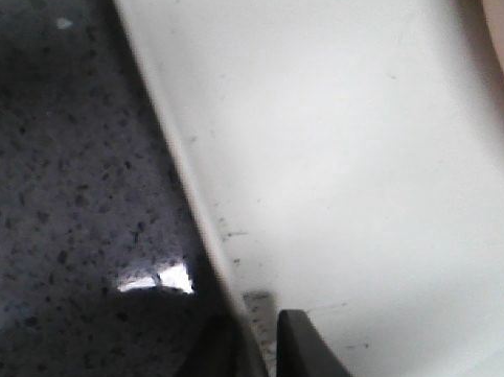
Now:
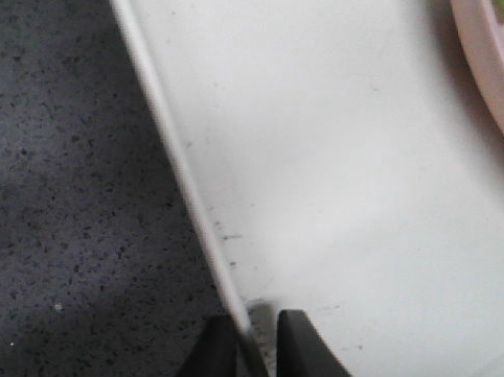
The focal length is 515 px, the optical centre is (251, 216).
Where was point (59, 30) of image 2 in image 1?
out of view
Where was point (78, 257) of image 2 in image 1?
[67, 241]
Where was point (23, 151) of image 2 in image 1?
out of view
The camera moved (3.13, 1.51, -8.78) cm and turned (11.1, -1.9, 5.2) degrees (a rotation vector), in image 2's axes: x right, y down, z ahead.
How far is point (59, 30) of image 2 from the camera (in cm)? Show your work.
In image 1: out of view, so can't triangulate
Depth ~ 21.4 cm
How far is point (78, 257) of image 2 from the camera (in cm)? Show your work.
In image 1: (67, 241)
Lens distortion: small
With the camera's turn undone = (67, 241) rotated by (-11.1, 1.9, -5.2) degrees = (88, 359)
Parallax in y = 359 - 257 = 102 px
Pixels from centre = 359 - 216 = 143 px
Depth = (focal length * move down - pixels from centre * move ahead) / parallax = (515 * 1.51 - 143 * (-8.78)) / 102 = (777.65 - (-1255.54)) / 102 = 2033.19 / 102 = 19.9 cm
